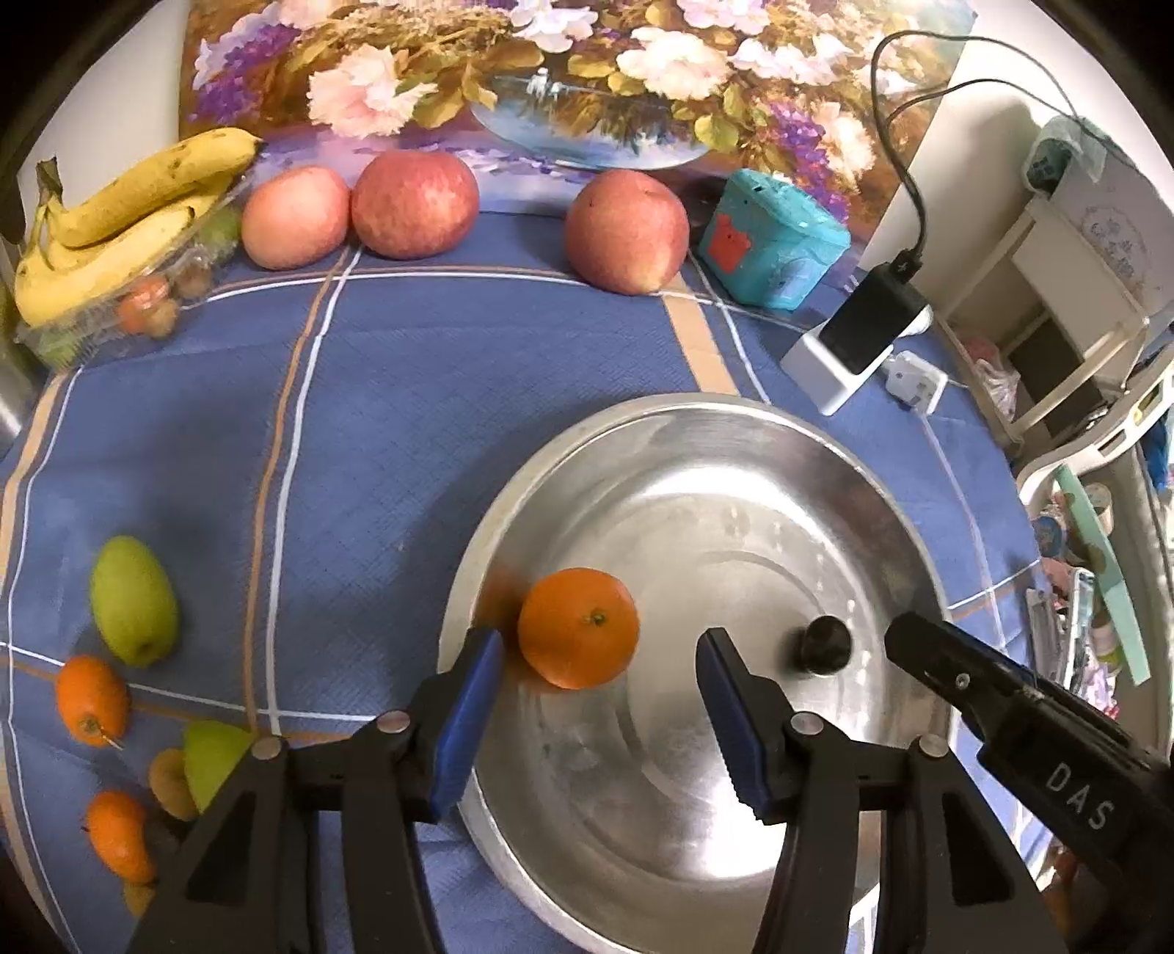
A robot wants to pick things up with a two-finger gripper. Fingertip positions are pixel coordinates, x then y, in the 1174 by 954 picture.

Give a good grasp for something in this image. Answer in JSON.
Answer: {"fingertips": [[804, 596], [825, 701]]}

